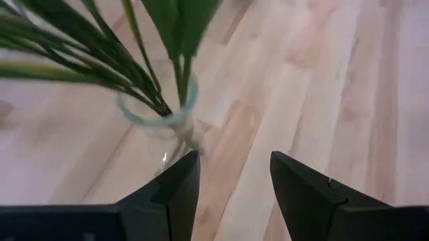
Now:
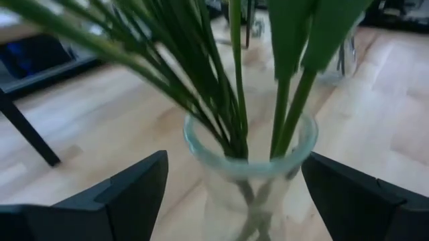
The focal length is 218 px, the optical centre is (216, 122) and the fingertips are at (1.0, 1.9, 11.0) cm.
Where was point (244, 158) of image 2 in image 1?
[170, 114]
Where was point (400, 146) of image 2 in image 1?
[291, 57]
